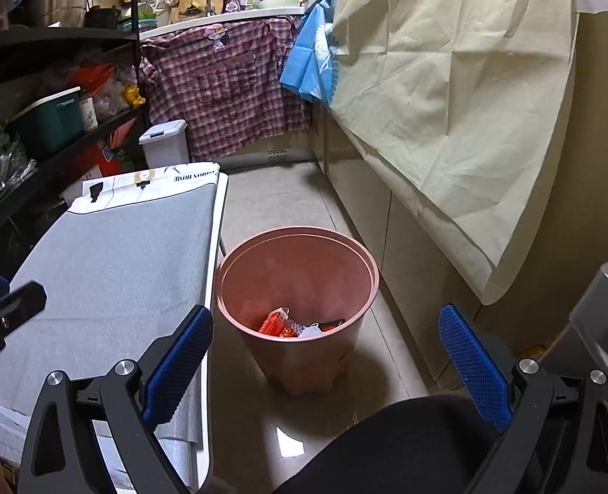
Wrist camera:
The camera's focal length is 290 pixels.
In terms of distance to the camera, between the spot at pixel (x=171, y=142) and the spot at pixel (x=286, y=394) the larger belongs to the spot at pixel (x=171, y=142).
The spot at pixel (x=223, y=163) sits 56 inches from the camera.
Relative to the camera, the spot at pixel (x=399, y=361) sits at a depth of 23 inches.
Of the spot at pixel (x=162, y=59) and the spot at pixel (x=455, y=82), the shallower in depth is the spot at pixel (x=455, y=82).
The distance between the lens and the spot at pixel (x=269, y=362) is 16 inches.
